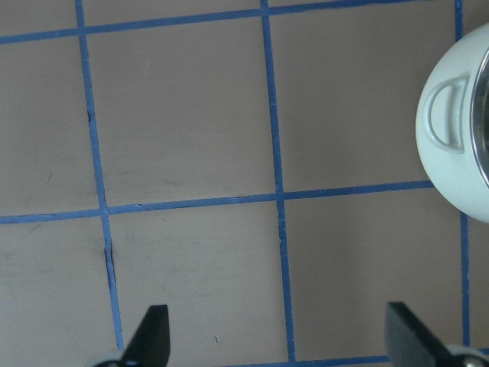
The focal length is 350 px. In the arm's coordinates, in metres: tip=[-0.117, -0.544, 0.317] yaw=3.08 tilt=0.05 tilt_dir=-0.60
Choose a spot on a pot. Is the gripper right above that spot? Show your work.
Pot: at (451, 152)
Going straight down, the gripper lands at: (266, 208)
Offset right in the image ~ 0.179 m
Offset up in the image ~ 0.072 m
Image right, in the arm's axes = (cos(yaw), sin(yaw)) = (cos(3.08), sin(3.08)) = (-0.998, 0.062)
Image up, in the arm's axes = (-sin(yaw), cos(yaw)) = (-0.062, -0.998)
Move = offset right * image right + offset up * image up = 0.179 * (-0.998, 0.062) + 0.072 * (-0.062, -0.998) = (-0.183, -0.061) m
New position = tip + move = (-0.117, -0.544) + (-0.183, -0.061) = (-0.300, -0.605) m
Distance to move = sqrt((-0.183)**2 + (-0.061)**2) = 0.193 m
Lined up (within 0.02 m)? 0.193 >= 0.02, so no
